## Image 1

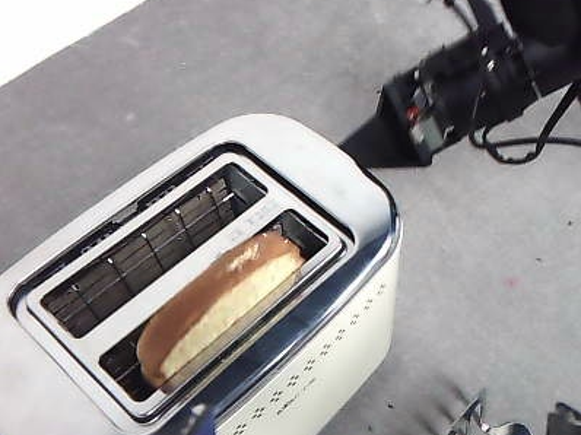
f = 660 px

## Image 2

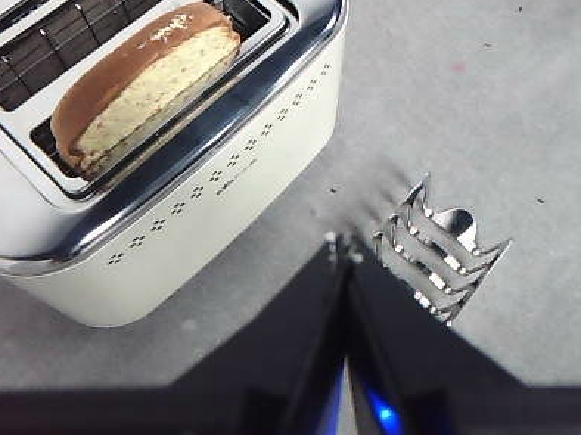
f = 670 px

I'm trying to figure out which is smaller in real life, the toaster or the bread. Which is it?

bread

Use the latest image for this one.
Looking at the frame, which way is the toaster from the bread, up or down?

down

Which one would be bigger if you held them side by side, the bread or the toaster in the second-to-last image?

toaster

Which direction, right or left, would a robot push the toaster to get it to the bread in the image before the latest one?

right

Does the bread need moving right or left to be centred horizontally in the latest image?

right

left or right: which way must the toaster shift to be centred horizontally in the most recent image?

right

